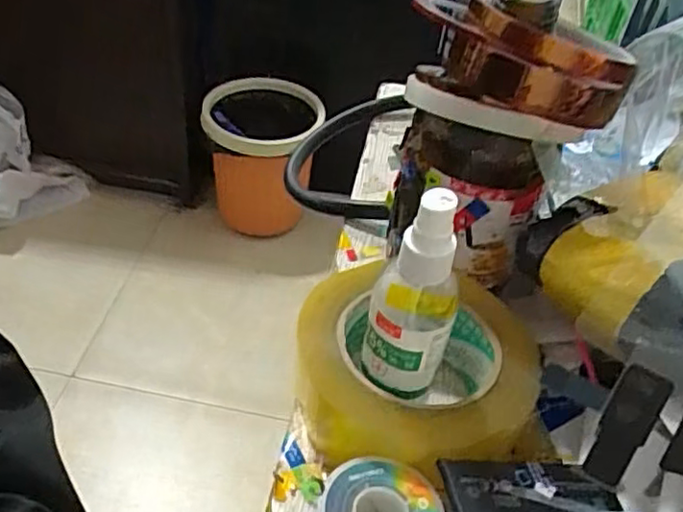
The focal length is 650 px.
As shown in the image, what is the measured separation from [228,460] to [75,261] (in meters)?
0.645

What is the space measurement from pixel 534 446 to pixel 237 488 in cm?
86.6

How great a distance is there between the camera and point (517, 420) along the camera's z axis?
1.013ft

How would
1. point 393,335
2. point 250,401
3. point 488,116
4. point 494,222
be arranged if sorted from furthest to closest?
point 250,401 > point 494,222 > point 488,116 > point 393,335

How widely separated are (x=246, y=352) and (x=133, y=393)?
0.823 feet

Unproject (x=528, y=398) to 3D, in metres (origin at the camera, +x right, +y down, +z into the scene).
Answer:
(0.091, 0.070, 0.319)

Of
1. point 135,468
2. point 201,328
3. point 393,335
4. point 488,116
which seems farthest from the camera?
point 201,328

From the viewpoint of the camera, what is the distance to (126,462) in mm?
1110

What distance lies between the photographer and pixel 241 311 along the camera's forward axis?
56.30 inches

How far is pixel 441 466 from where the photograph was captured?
286 mm

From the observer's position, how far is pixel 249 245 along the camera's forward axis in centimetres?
158.3

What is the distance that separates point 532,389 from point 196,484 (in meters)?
0.907

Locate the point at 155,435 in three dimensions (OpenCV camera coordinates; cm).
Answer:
(-34.3, 33.0, 115.4)

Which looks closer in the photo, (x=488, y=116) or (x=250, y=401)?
(x=488, y=116)

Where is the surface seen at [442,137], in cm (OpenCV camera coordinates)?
(5.2, -6.1, 34.9)

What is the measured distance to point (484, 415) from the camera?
30.0cm

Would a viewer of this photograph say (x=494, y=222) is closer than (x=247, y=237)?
Yes

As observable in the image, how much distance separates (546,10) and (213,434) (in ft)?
3.319

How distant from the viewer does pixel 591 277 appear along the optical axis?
298 mm

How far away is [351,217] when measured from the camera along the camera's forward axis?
1.586ft

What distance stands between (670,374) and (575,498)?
73 millimetres

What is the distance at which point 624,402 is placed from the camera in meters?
0.264

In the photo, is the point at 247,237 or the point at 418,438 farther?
the point at 247,237
